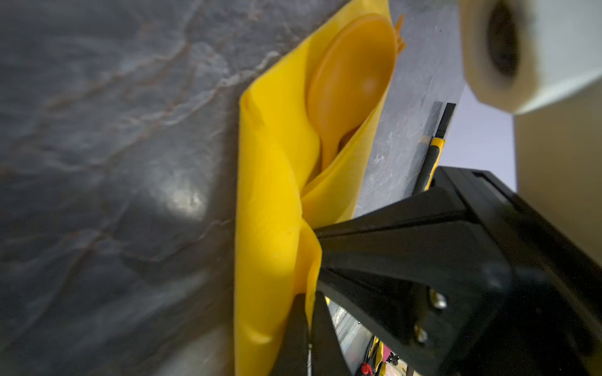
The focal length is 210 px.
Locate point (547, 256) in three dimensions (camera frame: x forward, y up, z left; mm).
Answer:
(67, -21, -78)

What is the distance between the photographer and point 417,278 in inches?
2.78

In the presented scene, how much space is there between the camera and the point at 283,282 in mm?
77

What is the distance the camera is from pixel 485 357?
72 millimetres

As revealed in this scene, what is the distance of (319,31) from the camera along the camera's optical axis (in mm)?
76

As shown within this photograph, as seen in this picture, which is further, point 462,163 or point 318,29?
point 462,163

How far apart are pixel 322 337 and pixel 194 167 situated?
6.3 cm

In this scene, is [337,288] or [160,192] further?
[337,288]

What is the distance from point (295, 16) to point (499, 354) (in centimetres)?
12.2

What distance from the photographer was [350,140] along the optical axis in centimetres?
9.9

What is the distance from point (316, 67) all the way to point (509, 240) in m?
0.084

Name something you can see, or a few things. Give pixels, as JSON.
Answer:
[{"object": "orange spoon", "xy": [350, 81]}]

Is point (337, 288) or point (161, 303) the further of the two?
point (337, 288)

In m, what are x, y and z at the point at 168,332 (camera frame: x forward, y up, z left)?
(0.071, -0.047, 0.046)

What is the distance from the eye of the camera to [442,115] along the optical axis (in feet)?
1.110

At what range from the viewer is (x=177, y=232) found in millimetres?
62

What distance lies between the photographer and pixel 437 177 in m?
0.110

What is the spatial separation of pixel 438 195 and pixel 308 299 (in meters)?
0.069
